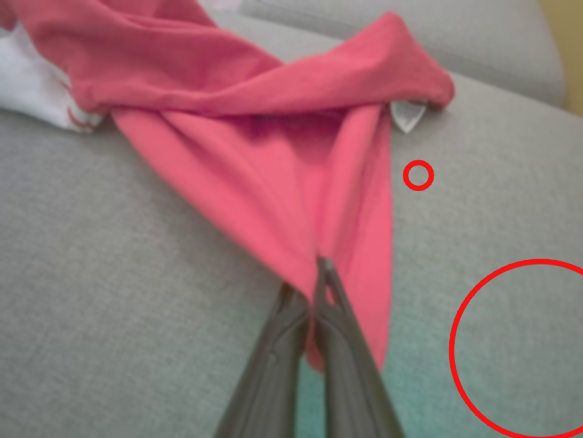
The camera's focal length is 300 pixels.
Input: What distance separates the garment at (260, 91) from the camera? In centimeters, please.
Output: 16.9 centimetres
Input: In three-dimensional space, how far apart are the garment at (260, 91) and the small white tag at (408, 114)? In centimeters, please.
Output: 11.2 centimetres
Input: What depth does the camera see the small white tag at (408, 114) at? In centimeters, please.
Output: 21.7 centimetres
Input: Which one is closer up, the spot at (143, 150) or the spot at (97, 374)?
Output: the spot at (97, 374)
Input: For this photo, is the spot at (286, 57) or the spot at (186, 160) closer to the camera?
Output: the spot at (186, 160)
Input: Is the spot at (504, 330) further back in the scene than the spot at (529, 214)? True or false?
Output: false
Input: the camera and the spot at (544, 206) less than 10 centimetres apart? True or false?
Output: false
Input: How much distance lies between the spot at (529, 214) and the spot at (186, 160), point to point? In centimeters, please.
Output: 20.9 centimetres
